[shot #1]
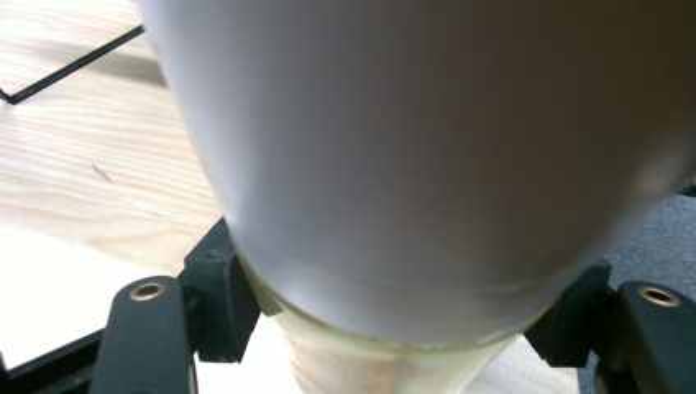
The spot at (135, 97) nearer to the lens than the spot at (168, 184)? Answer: No.
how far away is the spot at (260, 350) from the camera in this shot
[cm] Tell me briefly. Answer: Somewhere near 18.9 centimeters.
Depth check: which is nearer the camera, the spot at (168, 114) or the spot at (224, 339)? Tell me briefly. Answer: Looks like the spot at (224, 339).
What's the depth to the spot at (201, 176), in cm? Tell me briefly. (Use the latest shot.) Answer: 27.2 centimeters, roughly.
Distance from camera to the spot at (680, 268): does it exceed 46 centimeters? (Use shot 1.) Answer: Yes.
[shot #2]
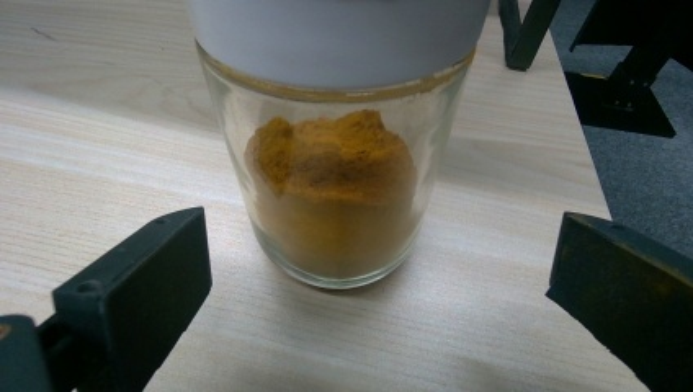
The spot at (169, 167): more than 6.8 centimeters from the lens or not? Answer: Yes.
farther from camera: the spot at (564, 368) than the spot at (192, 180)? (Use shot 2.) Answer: No.
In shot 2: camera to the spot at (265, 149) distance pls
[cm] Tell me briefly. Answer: Approximately 7.3 centimeters.
